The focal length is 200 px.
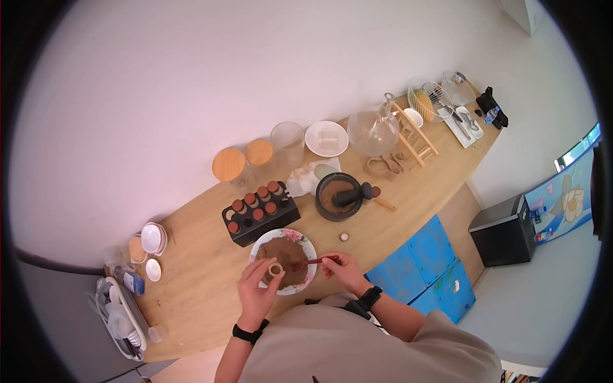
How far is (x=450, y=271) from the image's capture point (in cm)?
109.9

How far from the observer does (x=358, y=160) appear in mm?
687

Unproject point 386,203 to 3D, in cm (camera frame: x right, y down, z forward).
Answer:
(27.2, 4.1, 63.4)

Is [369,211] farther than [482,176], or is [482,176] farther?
[482,176]

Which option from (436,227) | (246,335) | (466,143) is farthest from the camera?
(436,227)

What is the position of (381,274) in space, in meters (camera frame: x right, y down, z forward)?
(0.458, 0.511, 1.067)

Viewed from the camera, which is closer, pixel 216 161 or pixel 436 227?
pixel 216 161

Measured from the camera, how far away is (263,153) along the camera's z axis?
0.56 meters

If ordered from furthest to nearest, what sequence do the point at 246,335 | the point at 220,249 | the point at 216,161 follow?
the point at 220,249 → the point at 216,161 → the point at 246,335

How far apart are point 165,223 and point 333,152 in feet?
2.28

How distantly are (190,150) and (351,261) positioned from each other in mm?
577

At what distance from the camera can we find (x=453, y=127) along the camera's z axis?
2.535 feet

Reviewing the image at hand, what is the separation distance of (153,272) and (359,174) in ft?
2.85

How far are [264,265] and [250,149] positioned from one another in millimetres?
337

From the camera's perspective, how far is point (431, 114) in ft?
2.27

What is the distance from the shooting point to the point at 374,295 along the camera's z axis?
0.40 m

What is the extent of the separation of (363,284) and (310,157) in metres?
0.45

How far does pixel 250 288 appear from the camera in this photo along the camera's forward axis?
0.35 metres

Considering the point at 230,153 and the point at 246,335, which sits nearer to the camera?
the point at 246,335

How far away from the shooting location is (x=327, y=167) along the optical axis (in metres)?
0.68

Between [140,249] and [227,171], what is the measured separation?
51.7 centimetres

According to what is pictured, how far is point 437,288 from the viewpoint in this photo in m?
1.07

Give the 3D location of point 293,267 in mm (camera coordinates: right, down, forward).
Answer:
(-41, 220, 536)
